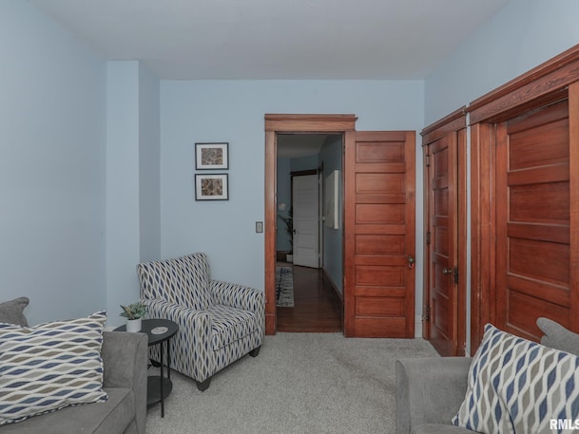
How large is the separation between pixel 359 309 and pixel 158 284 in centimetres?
204

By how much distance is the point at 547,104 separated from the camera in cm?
182

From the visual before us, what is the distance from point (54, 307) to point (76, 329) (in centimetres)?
88

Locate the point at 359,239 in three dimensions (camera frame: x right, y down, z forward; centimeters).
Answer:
(75, 24, 332)

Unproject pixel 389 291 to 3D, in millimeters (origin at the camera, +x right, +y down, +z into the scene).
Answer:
(1064, 791, 3303)

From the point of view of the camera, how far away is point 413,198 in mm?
3267

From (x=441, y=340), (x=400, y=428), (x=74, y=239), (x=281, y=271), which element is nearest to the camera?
(x=400, y=428)

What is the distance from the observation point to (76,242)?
97.1 inches

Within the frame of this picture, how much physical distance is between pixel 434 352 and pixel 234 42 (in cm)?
334

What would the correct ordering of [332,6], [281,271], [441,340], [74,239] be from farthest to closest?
[281,271]
[441,340]
[74,239]
[332,6]

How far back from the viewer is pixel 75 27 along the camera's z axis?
91.8 inches

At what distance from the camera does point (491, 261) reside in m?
2.28

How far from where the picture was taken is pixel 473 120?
2347 millimetres

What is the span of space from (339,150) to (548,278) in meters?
3.44

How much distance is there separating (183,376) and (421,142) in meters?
3.17

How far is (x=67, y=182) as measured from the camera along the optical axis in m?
2.35

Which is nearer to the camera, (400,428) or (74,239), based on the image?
(400,428)

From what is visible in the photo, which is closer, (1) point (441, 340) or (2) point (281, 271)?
(1) point (441, 340)

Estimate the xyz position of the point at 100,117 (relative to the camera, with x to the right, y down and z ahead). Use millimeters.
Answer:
(-1681, -887, 2759)

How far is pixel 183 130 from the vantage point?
131 inches

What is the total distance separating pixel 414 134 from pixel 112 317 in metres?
3.49

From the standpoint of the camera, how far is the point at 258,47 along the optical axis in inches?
104

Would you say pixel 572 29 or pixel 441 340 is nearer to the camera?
pixel 572 29
